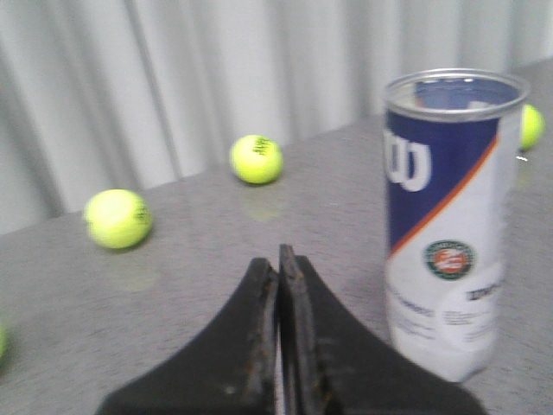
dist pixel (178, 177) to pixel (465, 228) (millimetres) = 488
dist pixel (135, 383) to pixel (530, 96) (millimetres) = 831
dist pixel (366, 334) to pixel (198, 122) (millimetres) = 585
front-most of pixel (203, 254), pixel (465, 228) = pixel (465, 228)
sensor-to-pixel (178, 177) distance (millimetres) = 649
